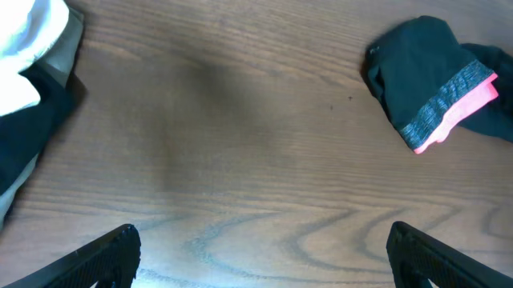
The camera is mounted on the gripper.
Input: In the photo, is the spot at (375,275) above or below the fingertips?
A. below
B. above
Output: A
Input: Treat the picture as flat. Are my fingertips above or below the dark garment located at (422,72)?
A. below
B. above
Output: A
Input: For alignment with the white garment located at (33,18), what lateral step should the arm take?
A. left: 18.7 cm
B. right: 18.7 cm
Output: A
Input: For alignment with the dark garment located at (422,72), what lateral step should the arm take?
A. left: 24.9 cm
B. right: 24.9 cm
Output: B
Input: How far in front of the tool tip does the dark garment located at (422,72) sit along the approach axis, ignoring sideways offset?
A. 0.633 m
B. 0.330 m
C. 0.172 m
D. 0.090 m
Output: B
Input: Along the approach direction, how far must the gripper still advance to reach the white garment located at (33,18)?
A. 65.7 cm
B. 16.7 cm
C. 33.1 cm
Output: B
